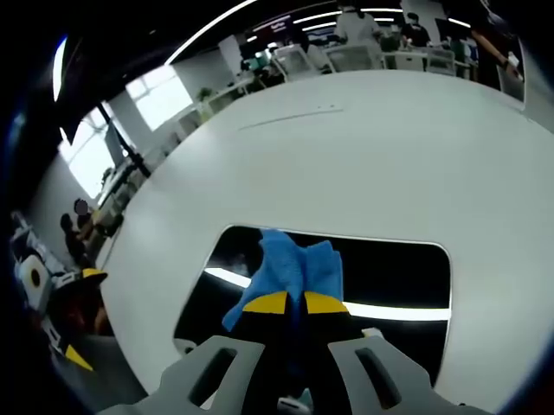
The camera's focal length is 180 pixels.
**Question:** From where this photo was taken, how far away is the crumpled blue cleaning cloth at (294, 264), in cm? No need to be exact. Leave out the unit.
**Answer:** 12

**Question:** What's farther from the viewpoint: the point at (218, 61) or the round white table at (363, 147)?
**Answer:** point at (218, 61)

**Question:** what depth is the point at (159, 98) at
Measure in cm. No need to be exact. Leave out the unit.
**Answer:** 319

